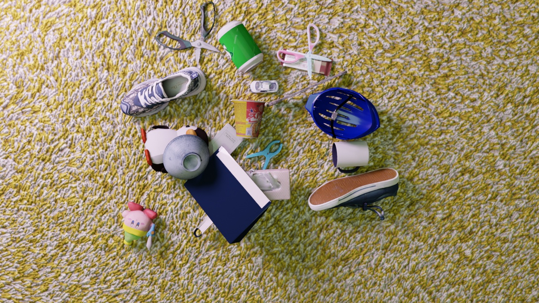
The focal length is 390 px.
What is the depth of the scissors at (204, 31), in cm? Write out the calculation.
Opposite edges: (156, 41), (214, 4)
Physical size parallel to the image plane ≈ 20.9 cm
Size in the image = √((214 - 156)² + (41 - 4)²) = 69 px
Depth = focal length × physical size / size in the image = 390 × 20.9 / 69 = 118.1 cm
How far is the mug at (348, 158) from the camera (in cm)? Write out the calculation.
Opposite edges: (332, 157), (369, 157)
Physical size parallel to the image plane ≈ 11.5 cm
Size in the image = 369 - 332 = 37 px
Depth = focal length × physical size / size in the image = 390 × 11.5 / 37 = 121.2 cm
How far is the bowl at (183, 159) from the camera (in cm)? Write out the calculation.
Opposite edges: (163, 156), (209, 156)
Physical size parallel to the image plane ≈ 13.2 cm
Size in the image = 209 - 163 = 46 px
Depth = focal length × physical size / size in the image = 390 × 13.2 / 46 = 111.9 cm
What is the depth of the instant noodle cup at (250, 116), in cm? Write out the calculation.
Opposite edges: (247, 100), (247, 138)
Physical size parallel to the image plane ≈ 11.5 cm
Size in the image = 138 - 100 = 38 px
Depth = focal length × physical size / size in the image = 390 × 11.5 / 38 = 118.0 cm
